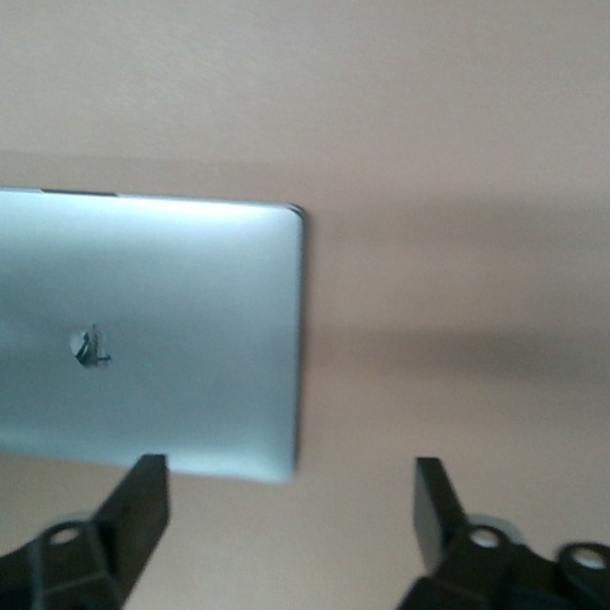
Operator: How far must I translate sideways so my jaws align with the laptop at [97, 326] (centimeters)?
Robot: left 15.4 cm
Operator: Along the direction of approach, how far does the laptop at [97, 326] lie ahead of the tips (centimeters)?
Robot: around 21.7 cm
